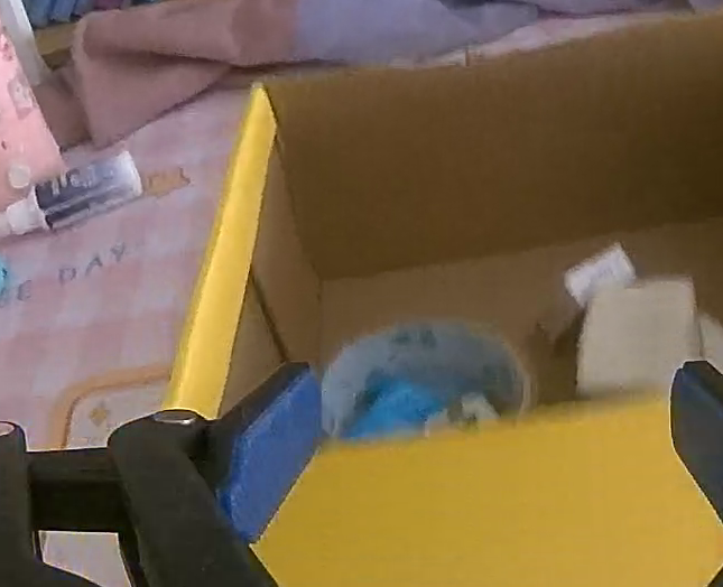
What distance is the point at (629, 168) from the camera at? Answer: approx. 38.9 centimetres
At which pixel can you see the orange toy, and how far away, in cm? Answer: orange toy not found
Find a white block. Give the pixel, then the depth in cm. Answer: (629, 338), 28.8 centimetres
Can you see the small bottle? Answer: yes
